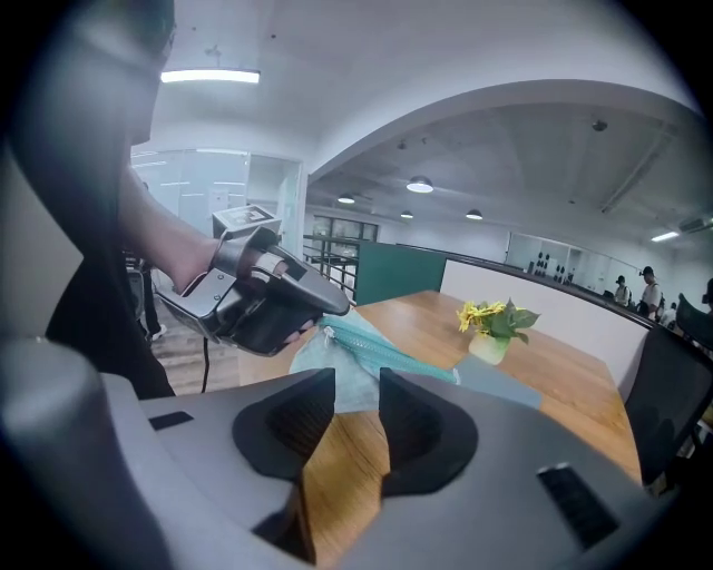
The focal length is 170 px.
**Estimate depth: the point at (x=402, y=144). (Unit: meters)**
Estimated at 2.601 m.

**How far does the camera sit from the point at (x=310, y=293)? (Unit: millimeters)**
Close to 157 mm.

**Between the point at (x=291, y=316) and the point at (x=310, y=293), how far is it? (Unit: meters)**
0.043 m

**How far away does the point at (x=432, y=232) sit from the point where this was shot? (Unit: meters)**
4.829 m from the camera.

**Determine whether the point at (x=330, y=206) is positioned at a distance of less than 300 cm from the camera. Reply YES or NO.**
NO

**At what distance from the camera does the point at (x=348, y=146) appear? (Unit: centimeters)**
It's 165.5 cm away.

